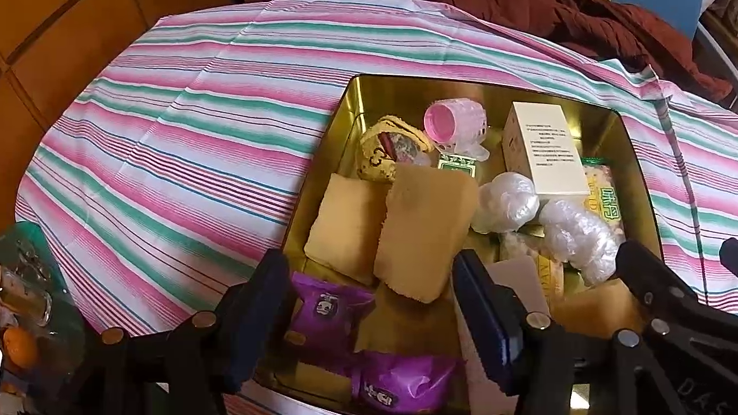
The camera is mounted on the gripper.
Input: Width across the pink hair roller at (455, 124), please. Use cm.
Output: Around 4.5 centimetres, I'd say.
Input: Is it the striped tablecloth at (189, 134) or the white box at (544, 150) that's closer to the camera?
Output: The white box is nearer.
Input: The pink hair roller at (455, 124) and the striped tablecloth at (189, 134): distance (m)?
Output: Straight line: 0.289 metres.
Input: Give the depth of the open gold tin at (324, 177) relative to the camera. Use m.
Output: It's about 0.252 metres away.
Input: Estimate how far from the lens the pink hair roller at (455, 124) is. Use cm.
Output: 25.0 centimetres or so.
